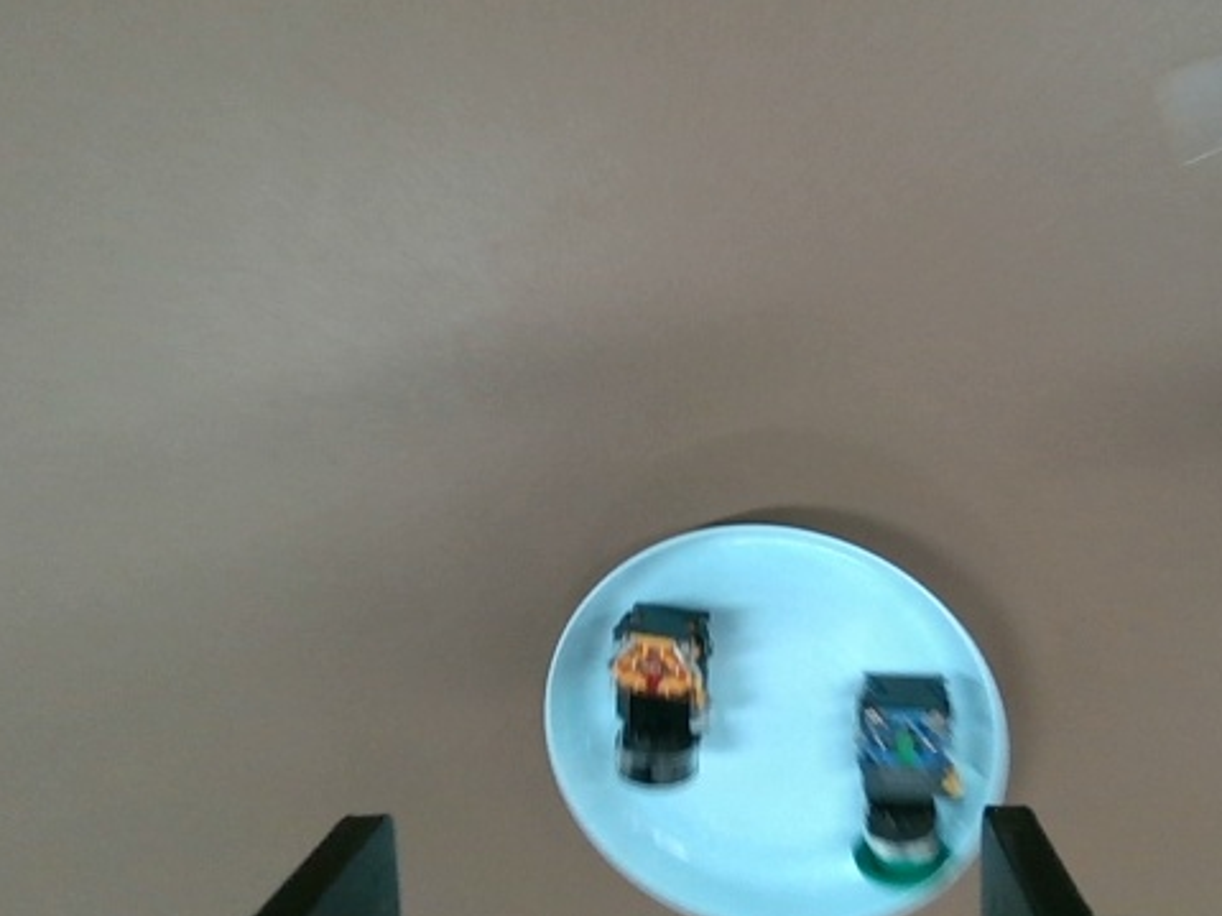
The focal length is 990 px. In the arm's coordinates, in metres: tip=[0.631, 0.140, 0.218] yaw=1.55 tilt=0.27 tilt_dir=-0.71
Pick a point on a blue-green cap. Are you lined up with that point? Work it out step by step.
Blue-green cap: pixel (906, 764)
Spot straight below the gripper: (833, 441)
Gap right in the picture ≈ 0.033 m
Gap up in the picture ≈ -0.120 m
Picture right, in the arm's axes = (cos(yaw), sin(yaw)) = (cos(1.55), sin(1.55)) = (0.021, 1.000)
Picture up, in the arm's axes = (-sin(yaw), cos(yaw)) = (-1.000, 0.021)
Move = gap right * picture right + gap up * picture up = 0.033 * (0.021, 1.000) + (-0.120) * (-1.000, 0.021) = (0.121, 0.030) m
Goal = tip + move = (0.631, 0.140) + (0.121, 0.030) = (0.752, 0.170) m
Length of the move = sqrt(0.121^2 + 0.030^2) = 0.125 m
Lined up (within 0.02 m)? 0.125 >= 0.02, so no
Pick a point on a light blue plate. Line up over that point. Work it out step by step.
Light blue plate: pixel (776, 713)
Spot straight below the gripper: (833, 441)
Gap right in the picture ≈ -0.023 m
Gap up in the picture ≈ -0.118 m
Picture right, in the arm's axes = (cos(yaw), sin(yaw)) = (cos(1.55), sin(1.55)) = (0.021, 1.000)
Picture up, in the arm's axes = (-sin(yaw), cos(yaw)) = (-1.000, 0.021)
Move = gap right * picture right + gap up * picture up = -0.023 * (0.021, 1.000) + (-0.118) * (-1.000, 0.021) = (0.118, -0.025) m
Goal = tip + move = (0.631, 0.140) + (0.118, -0.025) = (0.749, 0.115) m
Length of the move = sqrt(0.118^2 + (-0.025)^2) = 0.121 m
Already lined up (within 0.02 m)? 0.121 >= 0.02, so no
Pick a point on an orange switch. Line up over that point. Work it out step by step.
Orange switch: pixel (662, 697)
Spot straight below the gripper: (833, 441)
Gap right in the picture ≈ -0.064 m
Gap up in the picture ≈ -0.097 m
Picture right, in the arm's axes = (cos(yaw), sin(yaw)) = (cos(1.55), sin(1.55)) = (0.021, 1.000)
Picture up, in the arm's axes = (-sin(yaw), cos(yaw)) = (-1.000, 0.021)
Move = gap right * picture right + gap up * picture up = -0.064 * (0.021, 1.000) + (-0.097) * (-1.000, 0.021) = (0.096, -0.066) m
Goal = tip + move = (0.631, 0.140) + (0.096, -0.066) = (0.727, 0.074) m
Length of the move = sqrt(0.096^2 + (-0.066)^2) = 0.116 m
Already lined up (within 0.02 m)? 0.116 >= 0.02, so no
